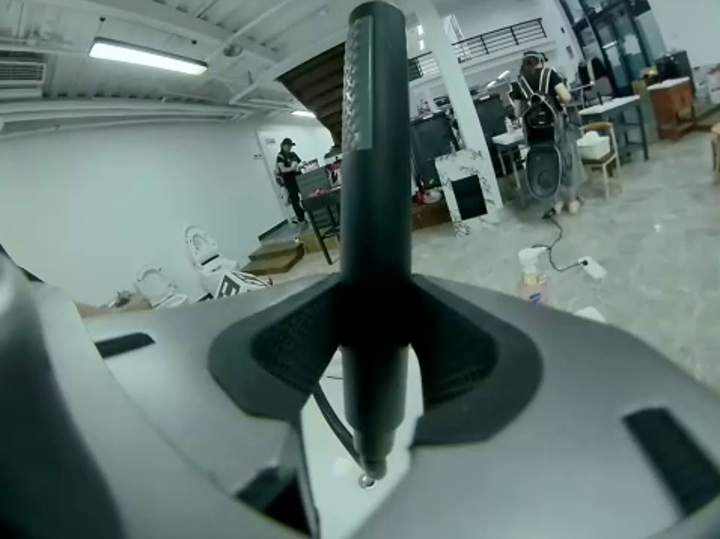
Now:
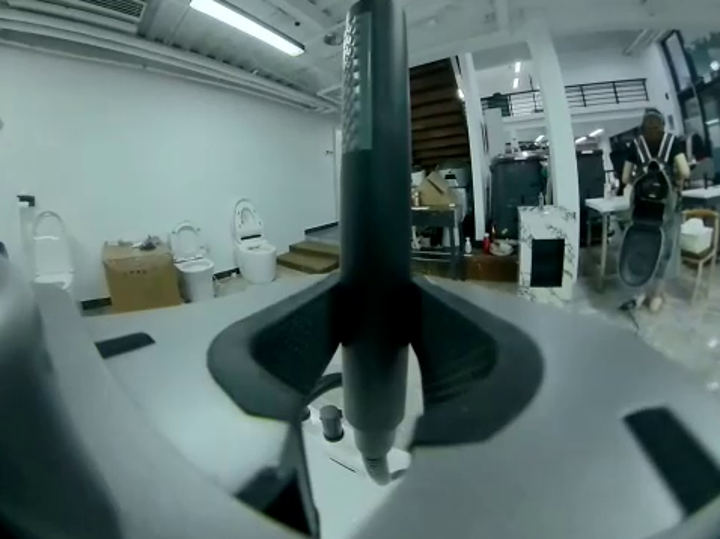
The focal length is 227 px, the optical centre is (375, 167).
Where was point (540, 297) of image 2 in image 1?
[473, 226]
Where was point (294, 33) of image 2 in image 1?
[193, 53]
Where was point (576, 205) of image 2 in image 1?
[482, 144]
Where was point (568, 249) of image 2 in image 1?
[483, 181]
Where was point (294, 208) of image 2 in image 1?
[240, 218]
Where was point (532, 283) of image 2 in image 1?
[462, 217]
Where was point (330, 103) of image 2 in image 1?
[245, 108]
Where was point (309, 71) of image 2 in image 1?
[215, 83]
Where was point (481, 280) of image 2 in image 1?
[424, 228]
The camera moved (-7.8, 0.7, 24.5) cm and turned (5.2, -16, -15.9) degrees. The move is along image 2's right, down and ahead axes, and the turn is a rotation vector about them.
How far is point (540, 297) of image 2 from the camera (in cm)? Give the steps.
Match in image 1: (473, 226)
Lens distortion: too large to triangulate
Depth ≈ 148.1 cm
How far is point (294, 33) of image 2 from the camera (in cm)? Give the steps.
Match in image 1: (193, 53)
Lens distortion: too large to triangulate
Depth ≈ 227.6 cm
